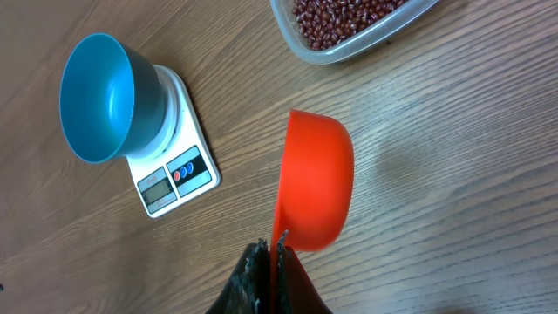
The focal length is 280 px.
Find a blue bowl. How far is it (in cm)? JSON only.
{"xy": [111, 90], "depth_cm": 43.0}
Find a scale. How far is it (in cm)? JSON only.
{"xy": [173, 169], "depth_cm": 41.1}
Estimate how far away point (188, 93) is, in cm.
42.3
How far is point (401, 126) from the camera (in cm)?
28.8
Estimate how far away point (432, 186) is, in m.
0.275
